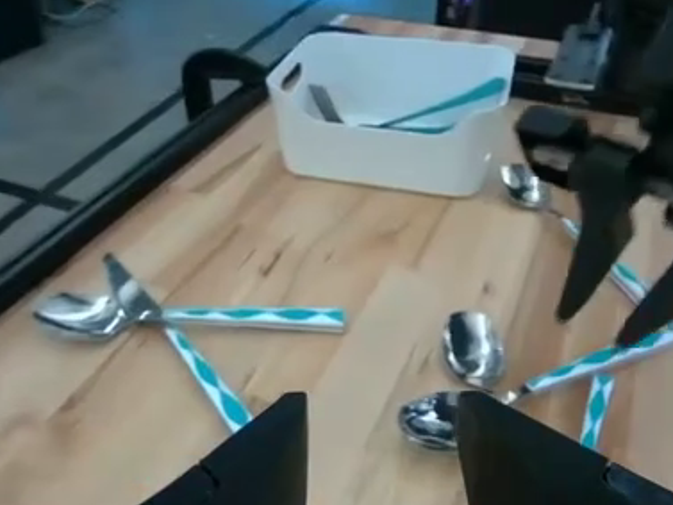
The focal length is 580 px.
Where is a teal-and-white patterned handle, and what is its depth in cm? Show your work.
Position in the image: (315, 320)
Endpoints: (166, 319), (345, 319)
Span in the image = 345 - 166 = 179 px
Actual span: about 11.7 cm
Distance from the camera = focal length * actual span / span in the image = 580 * 11.7 / 179 = 37.9 cm
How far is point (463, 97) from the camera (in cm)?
53.2
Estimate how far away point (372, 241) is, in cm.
44.9
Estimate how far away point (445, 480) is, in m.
0.302
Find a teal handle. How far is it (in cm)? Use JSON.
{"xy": [490, 88], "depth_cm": 51.6}
